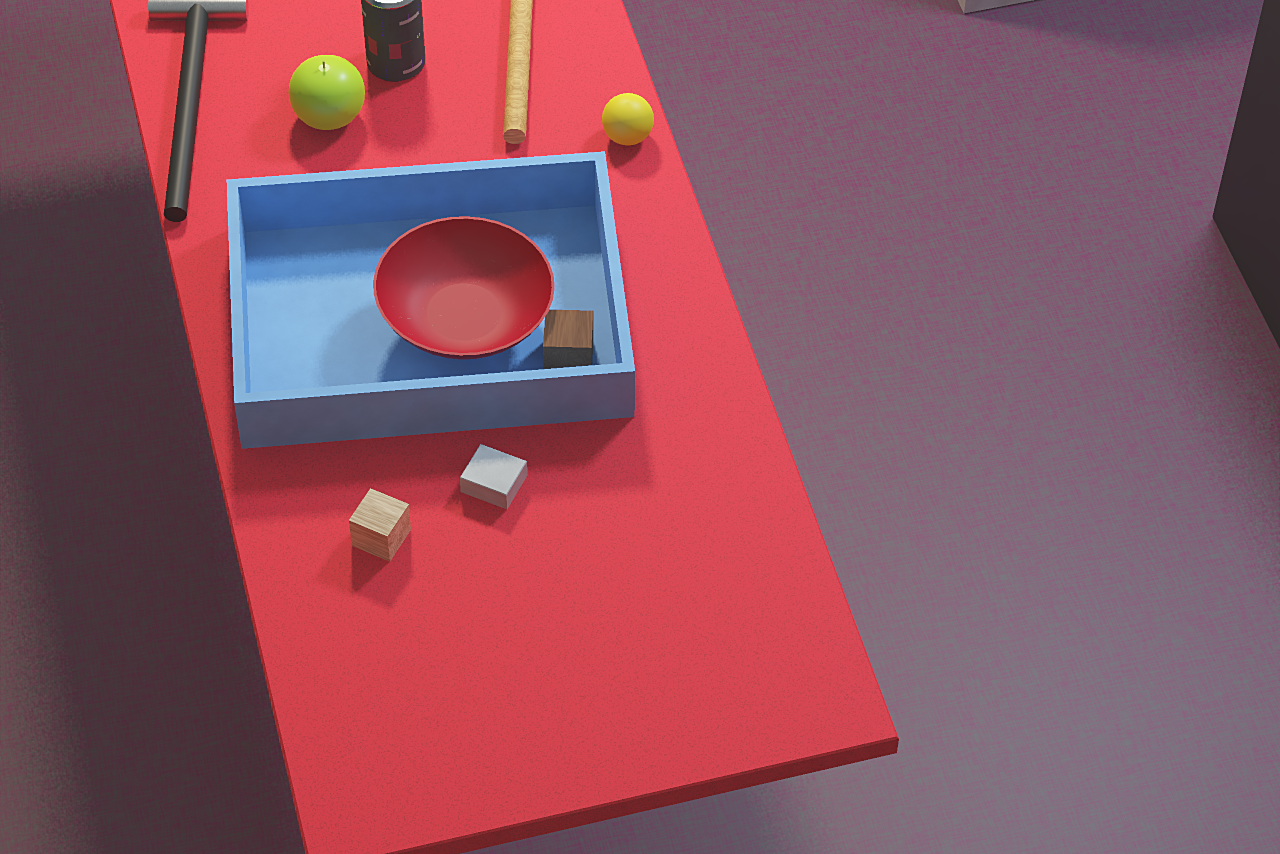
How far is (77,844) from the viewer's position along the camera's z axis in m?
3.62

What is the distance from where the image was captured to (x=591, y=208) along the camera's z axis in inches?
128.17

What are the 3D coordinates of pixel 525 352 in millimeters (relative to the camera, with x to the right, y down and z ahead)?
(-119, -77, 3133)

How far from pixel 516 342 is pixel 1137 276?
4.576 feet

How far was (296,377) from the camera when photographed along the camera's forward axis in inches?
122.46

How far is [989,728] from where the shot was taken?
3735mm

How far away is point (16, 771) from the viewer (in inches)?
145.11

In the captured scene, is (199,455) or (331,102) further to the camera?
(199,455)

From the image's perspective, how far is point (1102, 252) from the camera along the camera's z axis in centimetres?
421.1

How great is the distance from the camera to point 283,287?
3.18 m

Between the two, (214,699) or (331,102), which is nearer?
(331,102)

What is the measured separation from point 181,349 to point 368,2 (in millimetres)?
943

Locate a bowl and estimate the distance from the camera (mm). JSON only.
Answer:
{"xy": [463, 287], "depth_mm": 3156}

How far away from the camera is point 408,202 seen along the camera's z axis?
10.570 feet

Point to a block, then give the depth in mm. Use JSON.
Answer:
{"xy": [493, 476], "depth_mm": 3007}

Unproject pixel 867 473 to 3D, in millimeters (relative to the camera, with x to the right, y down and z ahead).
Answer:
(299, 61, 3973)

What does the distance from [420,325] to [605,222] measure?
0.725ft

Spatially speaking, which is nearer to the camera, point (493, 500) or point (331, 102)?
point (493, 500)

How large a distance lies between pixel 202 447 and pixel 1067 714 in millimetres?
1181
